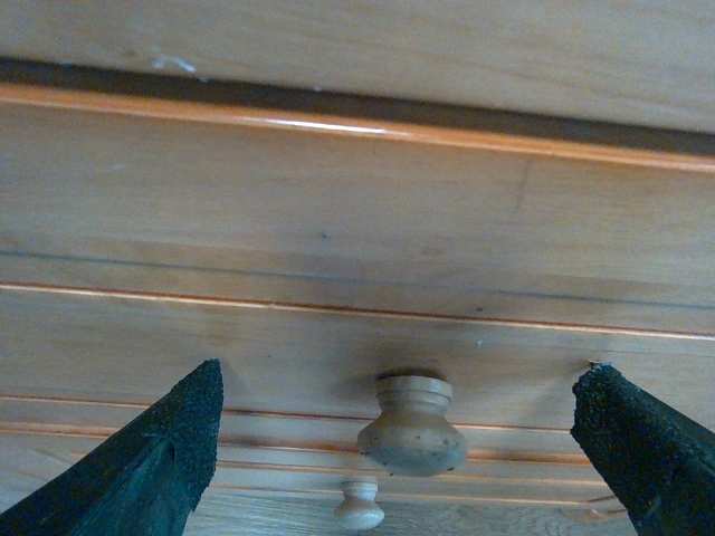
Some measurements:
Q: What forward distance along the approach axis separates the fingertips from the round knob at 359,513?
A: 0.055 m
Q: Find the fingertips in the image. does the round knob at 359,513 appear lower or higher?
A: Lower
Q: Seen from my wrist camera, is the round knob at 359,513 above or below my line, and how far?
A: Down 0.143 m
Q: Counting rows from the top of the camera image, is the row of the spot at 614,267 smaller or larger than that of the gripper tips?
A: Smaller
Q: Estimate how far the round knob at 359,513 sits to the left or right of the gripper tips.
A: Left 0.008 m
